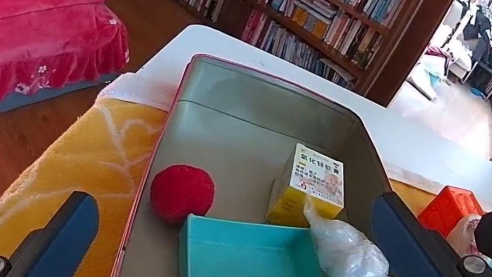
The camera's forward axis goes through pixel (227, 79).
Roughly where is the red yarn ball relative to the camera, in centimeters? Use x right, y down, z forward for the axes and give x, y, z.
=> (-3.2, 5.6, 19.9)
